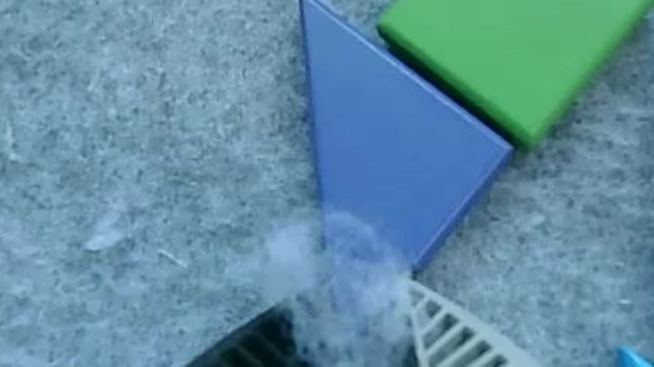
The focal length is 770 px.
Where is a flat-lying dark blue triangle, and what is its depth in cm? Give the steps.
Position in the image: (403, 156)
Edge pixels: (320, 190), (410, 70)
Span in pixels = √((410 - 320)² + (190 - 70)²) = 150 px
Physical span ≈ 2.5 cm
Distance = focal length × physical span / span in pixels = 770 × 2.5 / 150 = 12.8 cm
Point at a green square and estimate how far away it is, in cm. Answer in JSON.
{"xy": [521, 5], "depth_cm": 12.9}
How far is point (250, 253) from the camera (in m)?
0.138
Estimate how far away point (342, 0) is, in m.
0.143
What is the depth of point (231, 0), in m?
0.145
